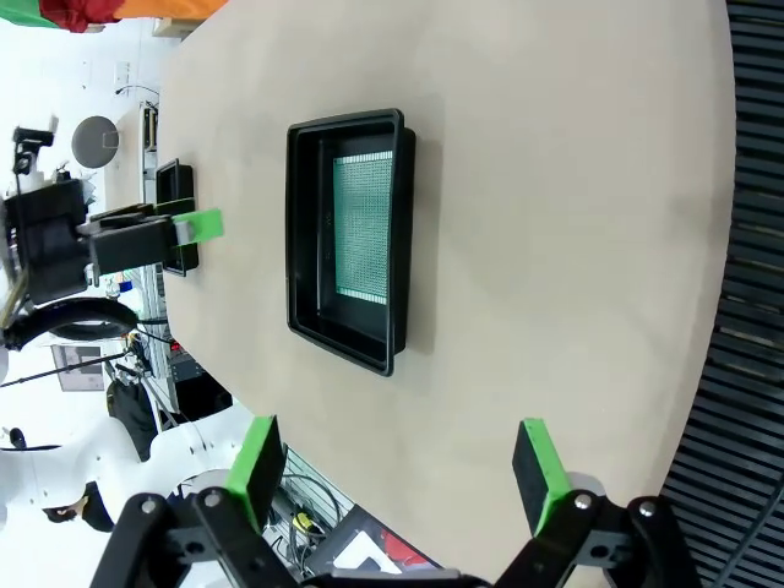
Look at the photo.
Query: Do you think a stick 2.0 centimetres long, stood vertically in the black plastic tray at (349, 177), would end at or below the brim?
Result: yes
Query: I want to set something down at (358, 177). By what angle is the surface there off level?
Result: 1°
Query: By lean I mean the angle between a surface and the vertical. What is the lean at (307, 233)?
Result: 10°
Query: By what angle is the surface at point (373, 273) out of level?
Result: 3°
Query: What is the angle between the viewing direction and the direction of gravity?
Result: 48°
